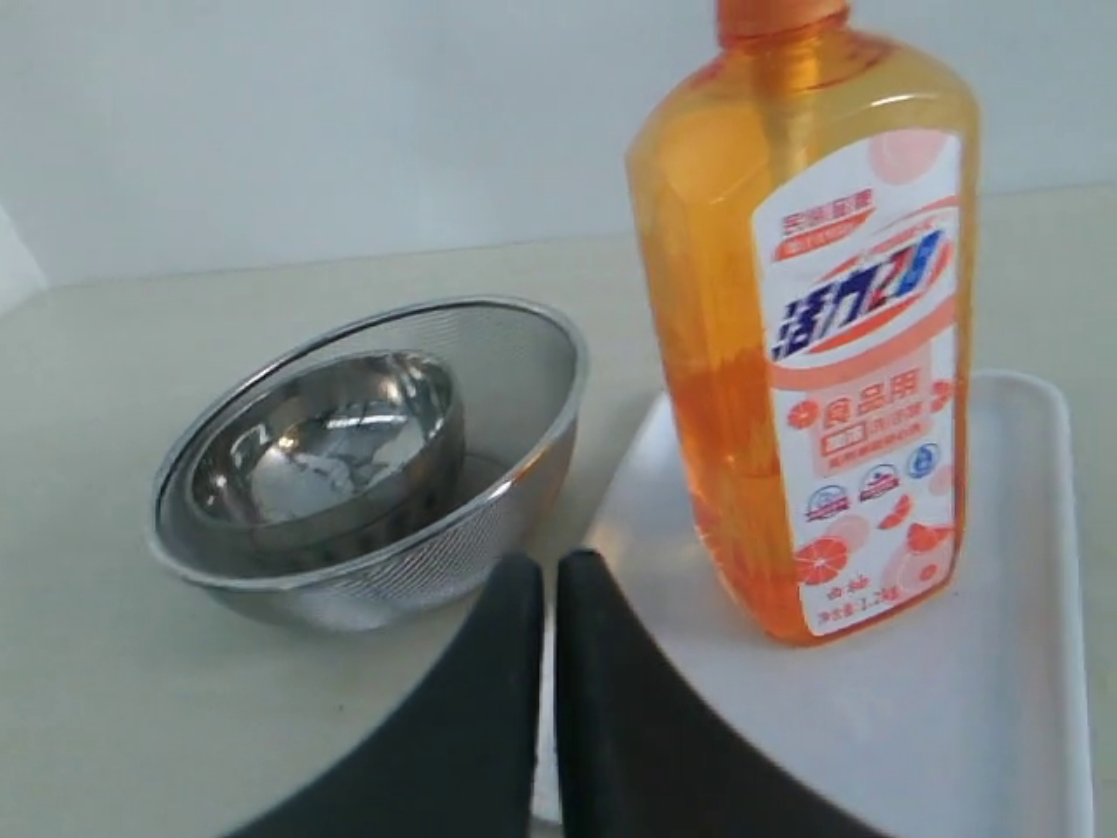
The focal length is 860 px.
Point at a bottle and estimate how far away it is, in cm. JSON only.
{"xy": [805, 173], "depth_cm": 22.7}
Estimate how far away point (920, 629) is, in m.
0.325
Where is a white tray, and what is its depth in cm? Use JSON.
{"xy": [936, 720], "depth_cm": 29.5}
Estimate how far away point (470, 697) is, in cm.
7.9
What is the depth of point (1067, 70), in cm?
53.5
